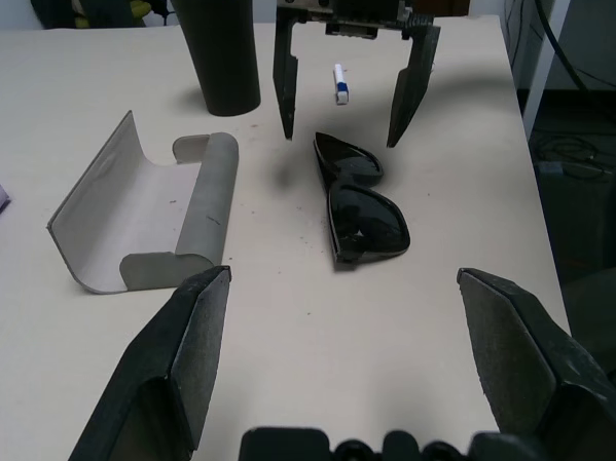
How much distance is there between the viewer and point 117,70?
0.591 metres

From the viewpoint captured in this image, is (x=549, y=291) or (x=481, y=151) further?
(x=481, y=151)

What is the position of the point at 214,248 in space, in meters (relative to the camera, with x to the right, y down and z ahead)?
(-0.055, 0.011, 0.236)

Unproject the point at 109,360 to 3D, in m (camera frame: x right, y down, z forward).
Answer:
(-0.100, 0.066, 0.200)

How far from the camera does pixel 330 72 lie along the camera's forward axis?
493mm

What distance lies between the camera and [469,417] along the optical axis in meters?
0.162

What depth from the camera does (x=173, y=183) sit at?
12.78 inches

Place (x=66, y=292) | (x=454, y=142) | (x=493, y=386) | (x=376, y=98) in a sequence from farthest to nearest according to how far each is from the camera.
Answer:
1. (x=376, y=98)
2. (x=454, y=142)
3. (x=66, y=292)
4. (x=493, y=386)

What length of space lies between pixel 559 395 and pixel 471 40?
0.567m

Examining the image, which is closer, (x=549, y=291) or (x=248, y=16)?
(x=549, y=291)

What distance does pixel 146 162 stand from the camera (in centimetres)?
34.2

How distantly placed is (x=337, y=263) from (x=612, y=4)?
1.980 metres

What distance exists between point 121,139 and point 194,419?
0.265 meters

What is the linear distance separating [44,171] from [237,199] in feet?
0.657

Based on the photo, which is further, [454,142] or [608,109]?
[608,109]

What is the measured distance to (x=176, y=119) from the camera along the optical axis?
427mm

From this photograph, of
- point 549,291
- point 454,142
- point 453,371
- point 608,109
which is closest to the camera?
point 453,371

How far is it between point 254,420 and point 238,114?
0.324 meters

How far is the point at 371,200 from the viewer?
0.855 ft

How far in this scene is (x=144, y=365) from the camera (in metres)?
0.076

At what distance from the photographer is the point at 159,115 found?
44.1cm

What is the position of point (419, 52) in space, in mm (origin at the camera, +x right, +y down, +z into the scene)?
(65, -104, 235)
